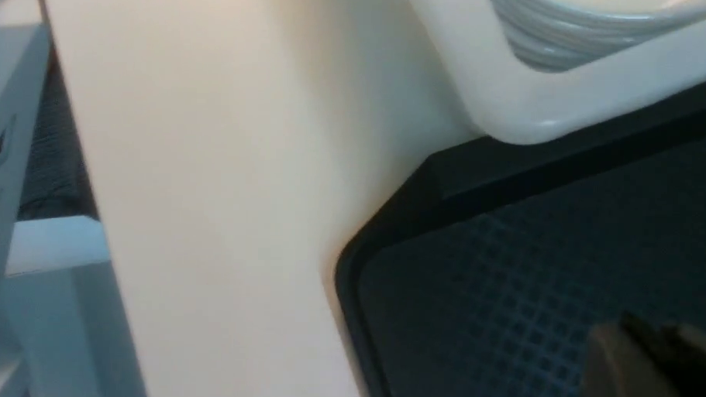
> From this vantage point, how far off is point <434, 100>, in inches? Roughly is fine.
Point <434, 100> sits about 16 inches away.
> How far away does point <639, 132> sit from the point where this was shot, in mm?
Its depth is about 382 millimetres.
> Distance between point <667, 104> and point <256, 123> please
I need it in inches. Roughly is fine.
I get 9 inches.
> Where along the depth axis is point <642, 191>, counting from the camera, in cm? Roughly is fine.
The camera is 39 centimetres from point <642, 191>.
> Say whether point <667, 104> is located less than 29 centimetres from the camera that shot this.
no
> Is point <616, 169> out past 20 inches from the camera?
no
